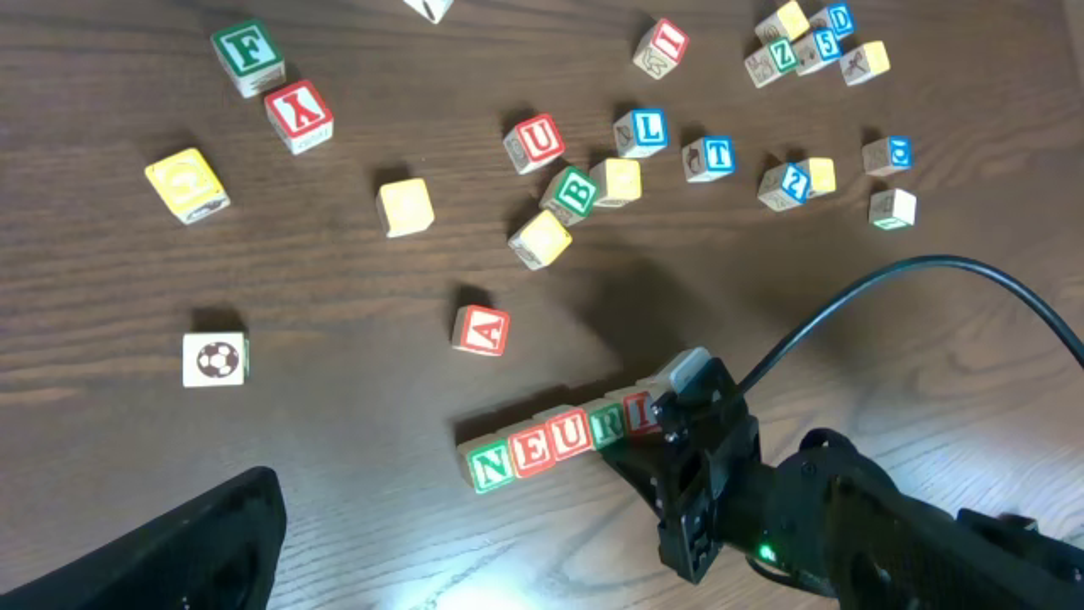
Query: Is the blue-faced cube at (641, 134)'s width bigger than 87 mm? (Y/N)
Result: N
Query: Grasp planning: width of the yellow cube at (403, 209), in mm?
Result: 33
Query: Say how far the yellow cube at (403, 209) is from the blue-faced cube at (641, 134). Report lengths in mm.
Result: 198
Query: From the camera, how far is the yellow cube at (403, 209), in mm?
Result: 365
